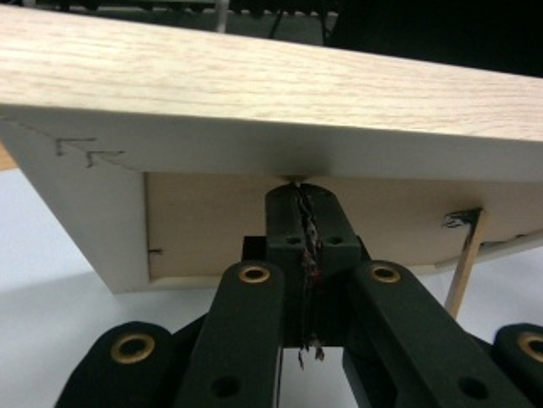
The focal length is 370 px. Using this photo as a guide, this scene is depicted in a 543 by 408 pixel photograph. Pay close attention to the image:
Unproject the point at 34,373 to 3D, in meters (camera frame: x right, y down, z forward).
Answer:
(-0.125, 0.089, 0.189)

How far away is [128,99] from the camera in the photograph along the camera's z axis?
0.238 ft

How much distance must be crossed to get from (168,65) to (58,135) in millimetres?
26

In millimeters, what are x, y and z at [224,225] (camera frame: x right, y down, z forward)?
(-22, 10, 170)

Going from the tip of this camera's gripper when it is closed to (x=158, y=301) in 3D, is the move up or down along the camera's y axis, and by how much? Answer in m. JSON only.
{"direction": "down", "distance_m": 0.054}

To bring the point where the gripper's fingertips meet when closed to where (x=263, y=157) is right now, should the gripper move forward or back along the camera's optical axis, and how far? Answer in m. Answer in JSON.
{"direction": "back", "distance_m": 0.025}

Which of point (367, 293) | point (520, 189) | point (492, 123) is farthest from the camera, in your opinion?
point (520, 189)

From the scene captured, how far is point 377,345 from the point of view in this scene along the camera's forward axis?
0.063 m

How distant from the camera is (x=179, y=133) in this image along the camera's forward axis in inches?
2.93

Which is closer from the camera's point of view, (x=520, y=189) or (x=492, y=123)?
(x=492, y=123)

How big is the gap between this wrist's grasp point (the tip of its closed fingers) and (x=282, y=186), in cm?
1.5

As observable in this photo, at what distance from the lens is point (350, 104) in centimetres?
8.0

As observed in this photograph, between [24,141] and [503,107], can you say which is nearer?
[24,141]

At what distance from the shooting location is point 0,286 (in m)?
0.215

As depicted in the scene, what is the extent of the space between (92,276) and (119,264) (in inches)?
2.55

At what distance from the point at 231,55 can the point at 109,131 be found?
0.096 ft

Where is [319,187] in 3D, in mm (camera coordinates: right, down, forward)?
(15, -5, 112)

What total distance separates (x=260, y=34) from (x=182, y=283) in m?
1.991

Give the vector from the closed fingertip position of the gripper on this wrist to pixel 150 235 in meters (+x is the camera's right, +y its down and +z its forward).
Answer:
(-0.062, 0.007, 0.052)

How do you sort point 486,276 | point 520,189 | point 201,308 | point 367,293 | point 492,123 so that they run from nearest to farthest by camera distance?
point 367,293, point 492,123, point 520,189, point 201,308, point 486,276

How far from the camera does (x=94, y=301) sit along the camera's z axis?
22.2cm

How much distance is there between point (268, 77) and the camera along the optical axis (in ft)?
0.250

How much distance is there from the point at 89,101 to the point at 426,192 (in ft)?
0.475

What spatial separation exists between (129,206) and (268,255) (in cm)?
7.1

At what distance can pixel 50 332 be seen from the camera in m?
0.205

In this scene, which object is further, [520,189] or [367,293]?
[520,189]

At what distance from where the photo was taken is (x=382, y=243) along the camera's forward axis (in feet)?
0.766
